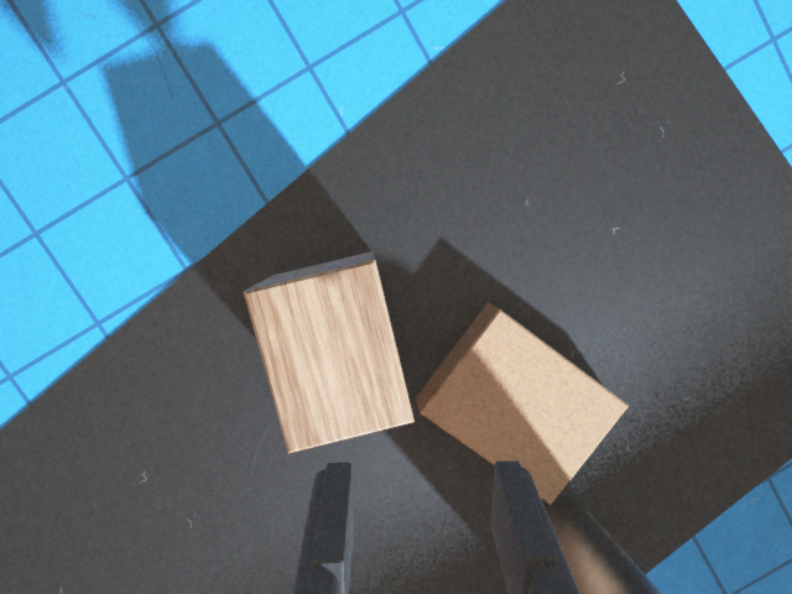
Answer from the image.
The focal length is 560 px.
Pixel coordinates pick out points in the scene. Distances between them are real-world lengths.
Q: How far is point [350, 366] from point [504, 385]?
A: 7.6 cm
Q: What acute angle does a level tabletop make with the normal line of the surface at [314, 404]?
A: 90 degrees
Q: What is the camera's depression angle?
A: 82 degrees
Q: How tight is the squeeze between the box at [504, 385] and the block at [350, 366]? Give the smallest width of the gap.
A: 1.1 cm
